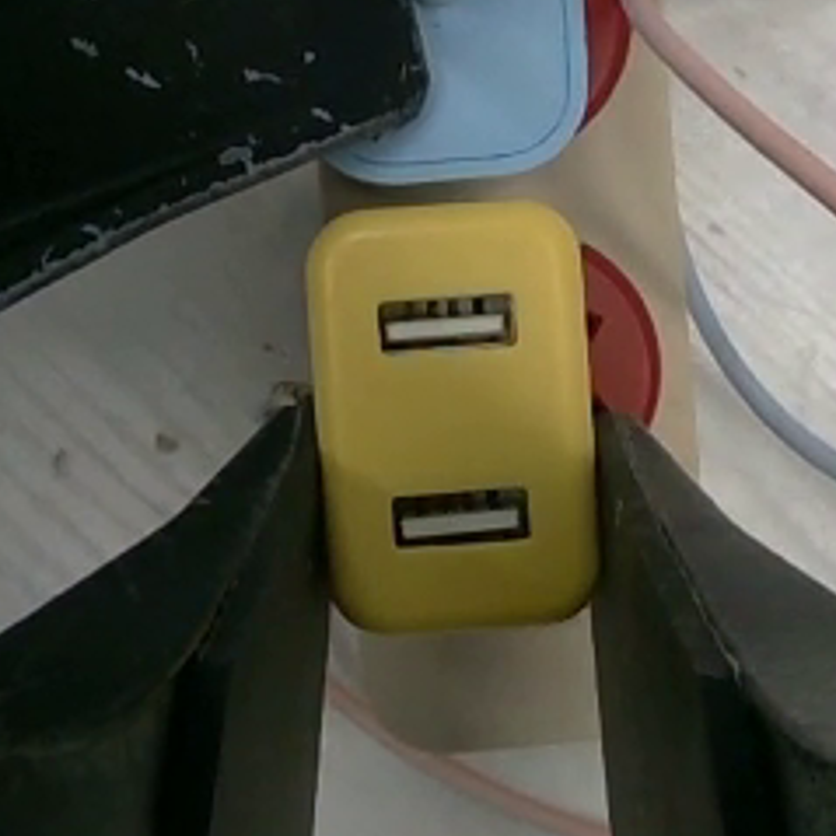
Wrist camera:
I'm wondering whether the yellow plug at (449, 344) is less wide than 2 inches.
yes
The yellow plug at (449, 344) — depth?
4.9 inches
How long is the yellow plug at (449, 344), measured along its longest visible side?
1.5 inches
